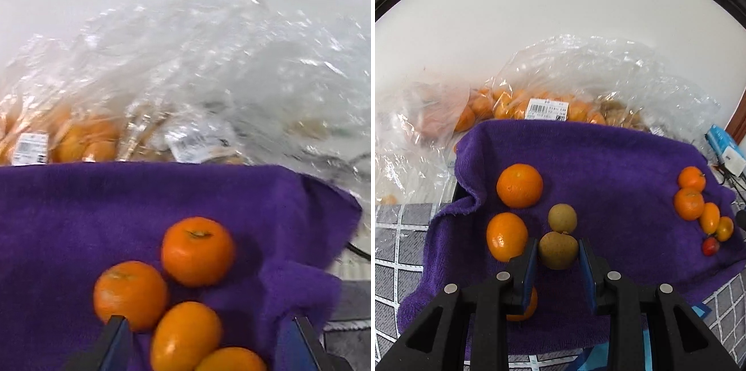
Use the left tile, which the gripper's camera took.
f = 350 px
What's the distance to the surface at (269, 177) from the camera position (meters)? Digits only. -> 0.230
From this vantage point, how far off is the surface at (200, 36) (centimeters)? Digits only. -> 31.5
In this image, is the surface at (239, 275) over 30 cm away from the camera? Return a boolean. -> false
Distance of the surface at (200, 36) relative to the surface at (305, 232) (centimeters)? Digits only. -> 21.7
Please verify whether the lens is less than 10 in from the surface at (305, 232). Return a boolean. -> true
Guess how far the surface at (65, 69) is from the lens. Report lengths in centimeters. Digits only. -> 34.3
